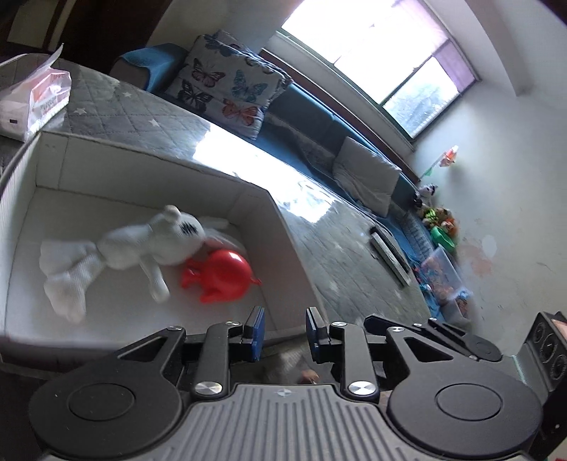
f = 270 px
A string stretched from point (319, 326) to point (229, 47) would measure 166.1 centimetres.
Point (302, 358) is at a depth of 28.1 centimetres.
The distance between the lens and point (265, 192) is 32.4 centimetres.
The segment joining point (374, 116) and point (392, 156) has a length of 48.4 centimetres.
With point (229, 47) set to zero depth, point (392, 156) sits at 121.6 centimetres.
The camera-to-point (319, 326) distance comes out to 11.6 centimetres.
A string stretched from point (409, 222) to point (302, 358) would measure 228.6 centimetres.
